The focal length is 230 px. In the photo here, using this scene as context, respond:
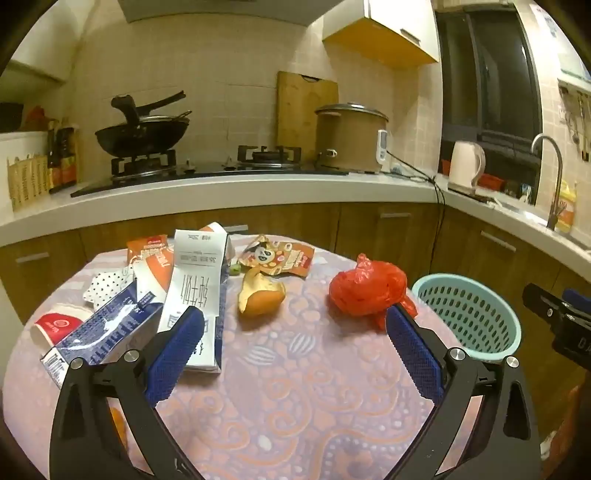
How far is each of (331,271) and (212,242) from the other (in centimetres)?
20.0

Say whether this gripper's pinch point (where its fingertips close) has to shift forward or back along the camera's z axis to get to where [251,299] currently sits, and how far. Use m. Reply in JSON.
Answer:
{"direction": "forward", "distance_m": 0.086}

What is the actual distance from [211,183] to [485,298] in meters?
0.647

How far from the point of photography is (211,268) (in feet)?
0.641

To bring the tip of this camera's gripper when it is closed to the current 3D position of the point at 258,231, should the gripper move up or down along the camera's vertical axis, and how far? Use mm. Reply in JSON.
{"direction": "up", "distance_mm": 62}

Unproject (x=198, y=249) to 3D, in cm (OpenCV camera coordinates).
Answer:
(-8.9, 0.5, 19.7)

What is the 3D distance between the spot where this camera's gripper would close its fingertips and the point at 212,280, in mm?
97

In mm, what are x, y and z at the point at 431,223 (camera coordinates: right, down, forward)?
(486, -78, 708)

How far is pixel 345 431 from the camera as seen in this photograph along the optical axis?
129 mm

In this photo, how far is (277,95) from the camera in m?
0.852

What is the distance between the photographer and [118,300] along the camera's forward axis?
0.488 feet

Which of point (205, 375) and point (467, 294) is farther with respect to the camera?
point (467, 294)

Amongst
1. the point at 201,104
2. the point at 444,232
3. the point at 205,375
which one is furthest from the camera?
the point at 201,104

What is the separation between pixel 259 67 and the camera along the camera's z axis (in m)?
0.777

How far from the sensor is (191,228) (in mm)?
409

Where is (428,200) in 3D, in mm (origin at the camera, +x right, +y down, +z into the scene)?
(441, -148, 652)

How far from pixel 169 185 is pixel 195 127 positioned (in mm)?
606

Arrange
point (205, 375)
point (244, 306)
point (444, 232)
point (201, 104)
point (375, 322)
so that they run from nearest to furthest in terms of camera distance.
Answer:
point (205, 375) → point (244, 306) → point (375, 322) → point (444, 232) → point (201, 104)

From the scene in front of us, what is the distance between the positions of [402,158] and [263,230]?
3.580 feet

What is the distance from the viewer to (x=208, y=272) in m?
0.195

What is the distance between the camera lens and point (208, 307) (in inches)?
7.32

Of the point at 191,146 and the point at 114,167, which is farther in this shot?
the point at 191,146

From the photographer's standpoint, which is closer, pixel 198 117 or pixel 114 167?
pixel 114 167

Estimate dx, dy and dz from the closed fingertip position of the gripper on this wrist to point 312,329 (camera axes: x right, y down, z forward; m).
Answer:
(0.018, 0.056, 0.101)

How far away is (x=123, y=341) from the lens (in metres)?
0.128

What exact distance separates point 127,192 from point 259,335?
33.4 cm

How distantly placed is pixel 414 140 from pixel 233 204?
113.6 centimetres
